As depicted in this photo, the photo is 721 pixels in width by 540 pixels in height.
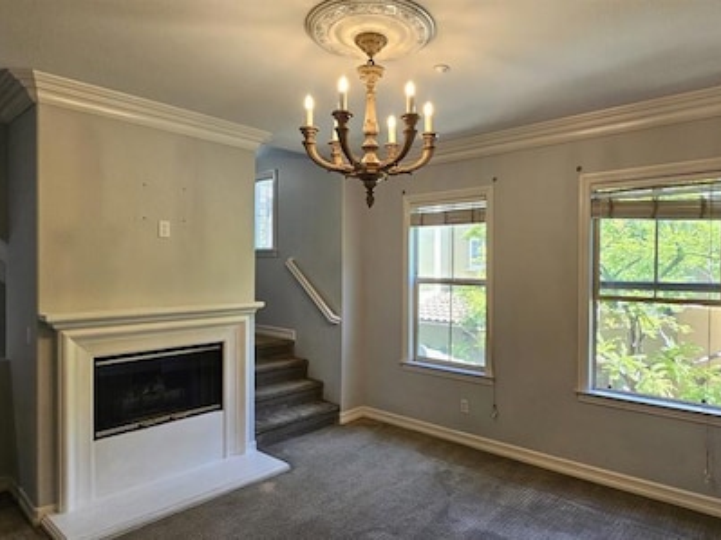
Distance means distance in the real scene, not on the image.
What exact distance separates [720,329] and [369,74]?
247 cm

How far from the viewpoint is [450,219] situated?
4.15 metres

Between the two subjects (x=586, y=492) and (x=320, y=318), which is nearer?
(x=586, y=492)

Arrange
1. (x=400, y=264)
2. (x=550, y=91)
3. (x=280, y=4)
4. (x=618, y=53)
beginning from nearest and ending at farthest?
(x=280, y=4) → (x=618, y=53) → (x=550, y=91) → (x=400, y=264)

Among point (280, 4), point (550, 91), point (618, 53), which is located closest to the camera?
point (280, 4)

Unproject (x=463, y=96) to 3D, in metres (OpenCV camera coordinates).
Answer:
(0.61, -1.03, 3.00)

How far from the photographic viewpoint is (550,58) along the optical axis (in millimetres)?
2416

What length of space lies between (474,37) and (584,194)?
160 cm

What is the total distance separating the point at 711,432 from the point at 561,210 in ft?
5.32

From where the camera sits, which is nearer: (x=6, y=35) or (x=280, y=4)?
(x=280, y=4)

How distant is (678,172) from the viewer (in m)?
2.94

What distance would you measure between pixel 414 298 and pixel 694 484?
7.74 feet

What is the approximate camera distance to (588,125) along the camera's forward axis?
3300mm

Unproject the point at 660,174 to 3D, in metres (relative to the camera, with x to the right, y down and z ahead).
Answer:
(1.82, -0.58, 3.01)

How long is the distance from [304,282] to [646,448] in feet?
10.1

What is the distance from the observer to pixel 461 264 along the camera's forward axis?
416cm

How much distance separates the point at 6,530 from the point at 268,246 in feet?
10.7

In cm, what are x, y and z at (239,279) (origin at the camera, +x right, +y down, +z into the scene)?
(-88, 6, 382)

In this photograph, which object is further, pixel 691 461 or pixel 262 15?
pixel 691 461

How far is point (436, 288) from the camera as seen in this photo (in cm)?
433

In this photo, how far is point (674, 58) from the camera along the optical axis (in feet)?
7.81

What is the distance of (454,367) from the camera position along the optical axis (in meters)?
4.17

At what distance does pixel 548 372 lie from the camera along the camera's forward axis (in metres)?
3.56
